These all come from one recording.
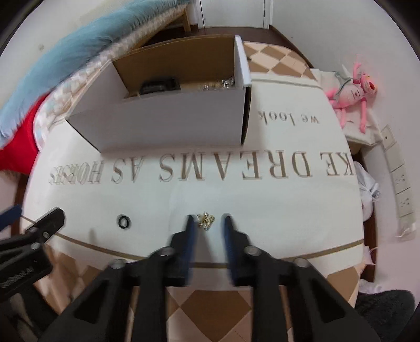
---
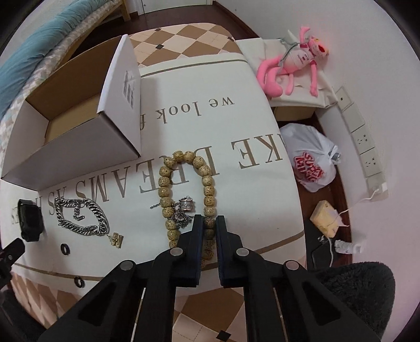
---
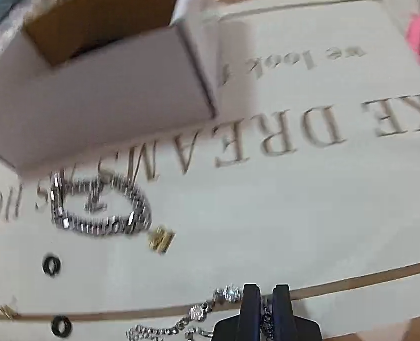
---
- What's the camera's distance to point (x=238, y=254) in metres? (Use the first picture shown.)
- 0.077 m.
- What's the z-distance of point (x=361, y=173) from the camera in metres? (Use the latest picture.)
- 0.145 m.
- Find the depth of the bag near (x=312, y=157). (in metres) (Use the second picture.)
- 0.448 m.
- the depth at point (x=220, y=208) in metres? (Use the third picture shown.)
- 0.157 m.
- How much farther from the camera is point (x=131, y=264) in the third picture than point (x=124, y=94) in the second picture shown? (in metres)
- 0.047 m.
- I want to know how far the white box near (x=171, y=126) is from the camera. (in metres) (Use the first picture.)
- 0.131 m.
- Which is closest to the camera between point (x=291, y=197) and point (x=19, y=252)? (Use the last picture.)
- Point (x=291, y=197).
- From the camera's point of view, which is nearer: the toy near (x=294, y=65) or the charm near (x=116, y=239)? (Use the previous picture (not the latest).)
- The charm.
